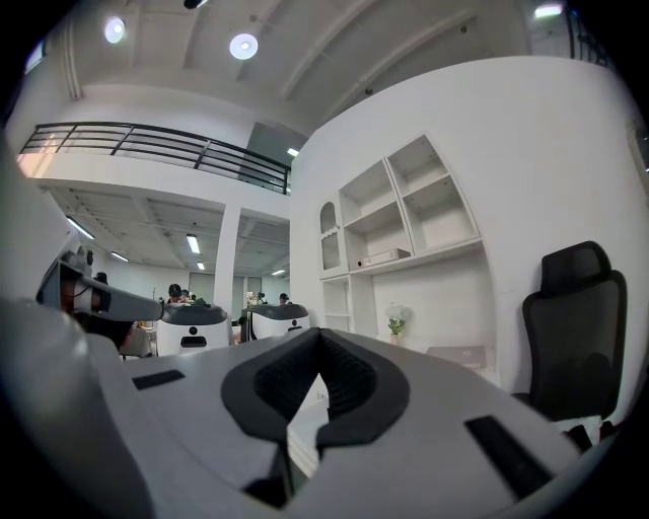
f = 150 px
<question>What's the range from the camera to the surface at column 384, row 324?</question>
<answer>The camera is 96.5 cm from the surface at column 384, row 324.</answer>
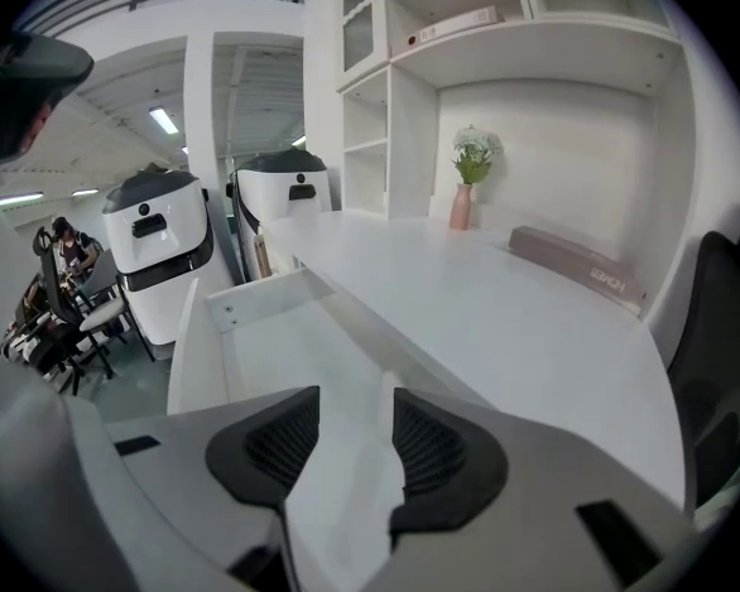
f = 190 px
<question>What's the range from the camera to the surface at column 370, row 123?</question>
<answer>The camera is 67.1 cm from the surface at column 370, row 123.</answer>
